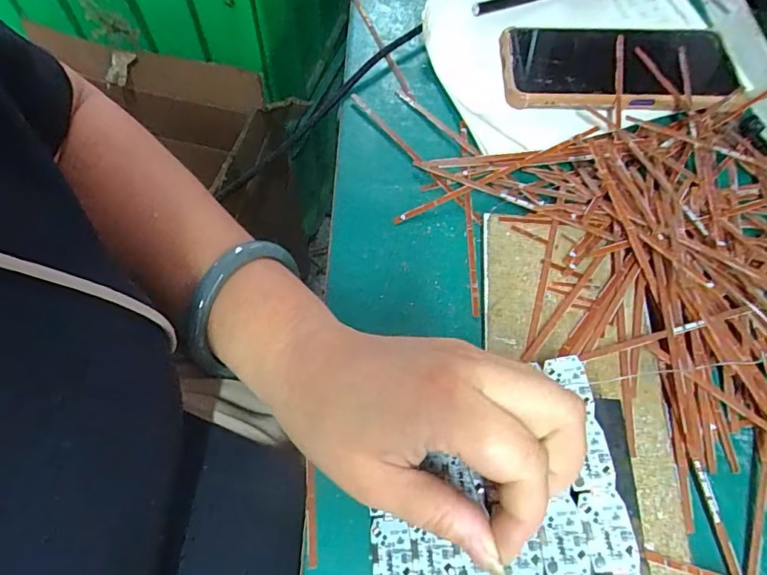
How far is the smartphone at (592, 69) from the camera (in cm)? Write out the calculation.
Edge pixels: (501, 68), (735, 71)
Real span across the view ≈ 16.6 cm
Apparent span = √((735 − 501)² + (71 − 68)²) = 234 px
Focal length ≈ 500 px
Distance = focal length × real span ÷ apparent span = 500 × 16.6 ÷ 234 = 35.5 cm
